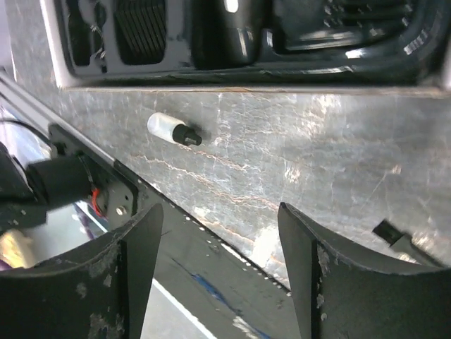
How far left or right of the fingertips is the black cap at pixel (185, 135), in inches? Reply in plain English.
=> Probably 1.1 inches left.
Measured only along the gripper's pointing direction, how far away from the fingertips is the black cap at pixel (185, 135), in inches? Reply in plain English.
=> Approximately 3.5 inches.
